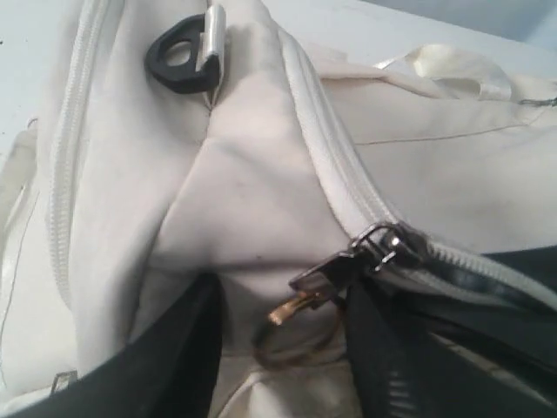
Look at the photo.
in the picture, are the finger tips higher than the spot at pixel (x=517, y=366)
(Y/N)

Y

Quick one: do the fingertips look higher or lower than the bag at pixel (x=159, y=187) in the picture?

lower

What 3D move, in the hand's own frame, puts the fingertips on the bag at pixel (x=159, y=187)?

left: 3.5 cm, up: 2.9 cm and forward: 1.5 cm

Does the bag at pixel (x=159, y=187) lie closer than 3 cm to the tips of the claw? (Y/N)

N

